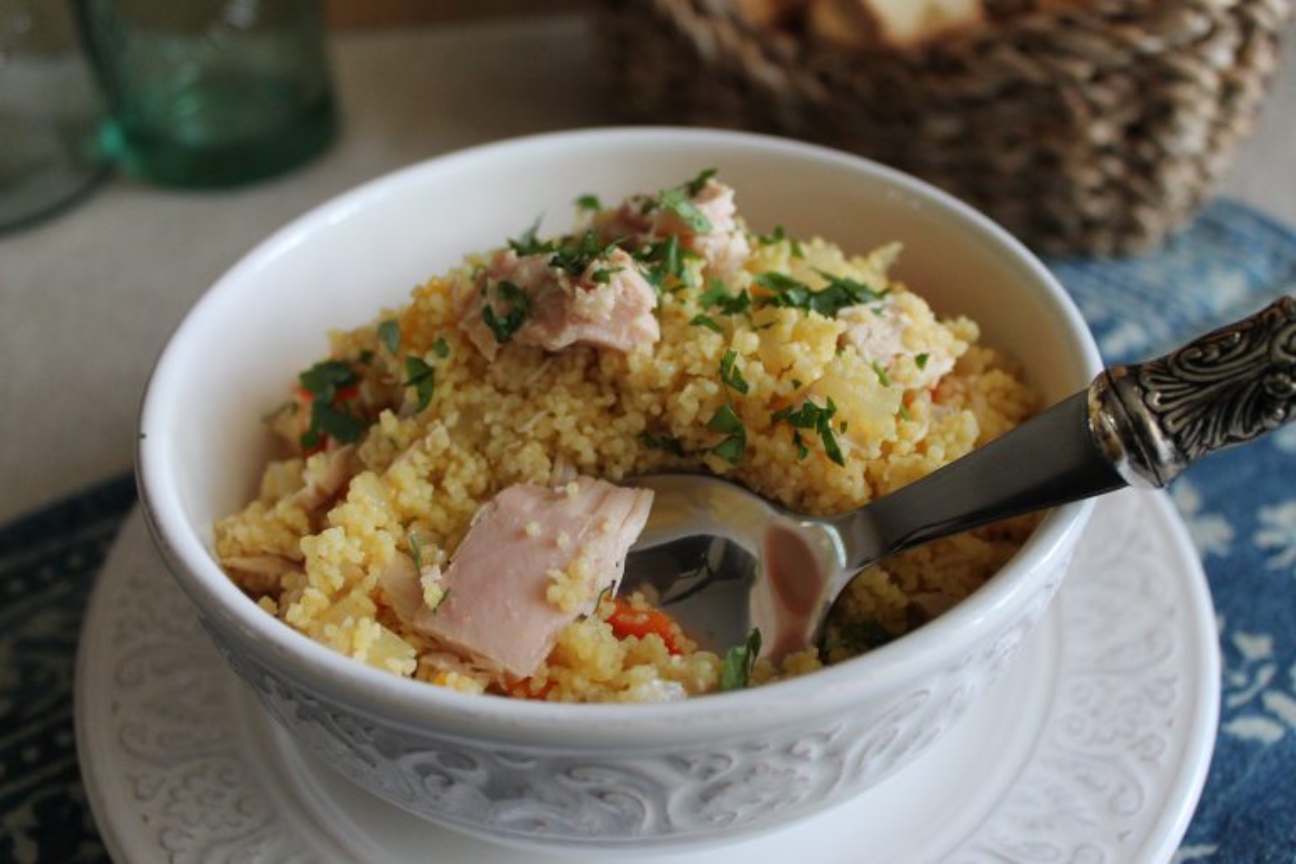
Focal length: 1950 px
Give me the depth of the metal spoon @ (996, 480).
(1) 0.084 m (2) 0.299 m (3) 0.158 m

(2) 0.299 m

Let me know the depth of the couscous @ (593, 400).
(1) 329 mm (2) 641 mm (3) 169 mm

(1) 329 mm

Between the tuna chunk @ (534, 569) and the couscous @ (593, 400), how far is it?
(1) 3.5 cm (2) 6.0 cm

(1) 3.5 cm

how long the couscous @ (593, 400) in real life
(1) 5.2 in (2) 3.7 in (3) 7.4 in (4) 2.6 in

(1) 5.2 in

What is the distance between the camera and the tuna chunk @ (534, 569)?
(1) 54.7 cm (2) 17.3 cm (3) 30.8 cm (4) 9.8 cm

(3) 30.8 cm

